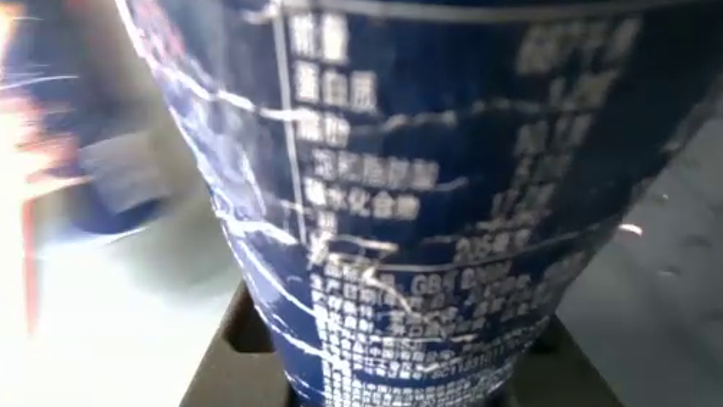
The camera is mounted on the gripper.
- Is the spot at pixel (636, 272) more distant from the camera than 40 cm?
- No.
- What is the depth value of the spot at pixel (654, 351) in cm?
- 22.4 cm.
- how far away is the spot at pixel (654, 351) from the spot at pixel (89, 406)
(Unit: cm)
- 27.2 cm.
- Is the distance from the camera to the spot at pixel (686, 406) smaller than the distance from the camera to the spot at pixel (148, 309)?
- Yes.
- Please report the distance between the lens and the spot at pixel (617, 318). (Unit: cm)
- 23.5 cm.
- Estimate depth: the spot at pixel (138, 328). (Unit: cm)
- 23.9 cm.
- Is distance camera to the spot at pixel (89, 406) smaller than 40 cm?
- Yes.
- what is distance between the spot at pixel (636, 272) and the spot at pixel (686, 406)
(Unit: cm)
- 6.4 cm.
